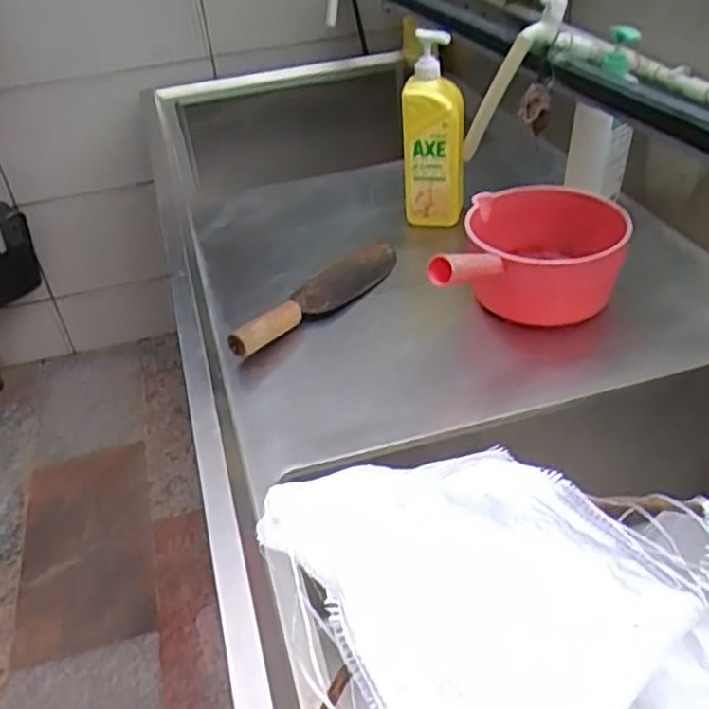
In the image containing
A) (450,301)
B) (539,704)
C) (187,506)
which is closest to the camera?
(539,704)

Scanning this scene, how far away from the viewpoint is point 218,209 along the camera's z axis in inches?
52.28

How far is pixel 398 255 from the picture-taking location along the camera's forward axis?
1.118 meters

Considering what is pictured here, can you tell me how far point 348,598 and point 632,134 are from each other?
0.926 metres

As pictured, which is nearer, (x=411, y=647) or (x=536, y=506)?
(x=411, y=647)

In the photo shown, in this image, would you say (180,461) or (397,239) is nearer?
(397,239)

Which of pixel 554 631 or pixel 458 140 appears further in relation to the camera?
pixel 458 140

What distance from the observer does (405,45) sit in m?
1.844

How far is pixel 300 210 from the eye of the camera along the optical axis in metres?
1.272

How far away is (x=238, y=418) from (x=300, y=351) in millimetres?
134

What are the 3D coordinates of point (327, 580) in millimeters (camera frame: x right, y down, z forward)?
(-16, 136, 436)

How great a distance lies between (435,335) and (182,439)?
116.7cm

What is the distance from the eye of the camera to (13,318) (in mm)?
2193

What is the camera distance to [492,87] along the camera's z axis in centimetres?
104.5

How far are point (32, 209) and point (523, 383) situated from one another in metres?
1.681

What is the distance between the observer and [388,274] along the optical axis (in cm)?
106.3

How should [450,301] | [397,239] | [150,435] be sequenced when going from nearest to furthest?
[450,301] < [397,239] < [150,435]

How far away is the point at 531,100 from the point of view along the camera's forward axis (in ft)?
3.361

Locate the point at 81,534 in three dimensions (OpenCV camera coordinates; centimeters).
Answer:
(-65.4, 43.1, 174.1)

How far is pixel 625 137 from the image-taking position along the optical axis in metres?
1.099

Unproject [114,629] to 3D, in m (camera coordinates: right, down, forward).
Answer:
(-0.500, 0.572, 1.508)

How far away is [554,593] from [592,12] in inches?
49.32

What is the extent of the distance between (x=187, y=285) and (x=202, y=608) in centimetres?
77.0
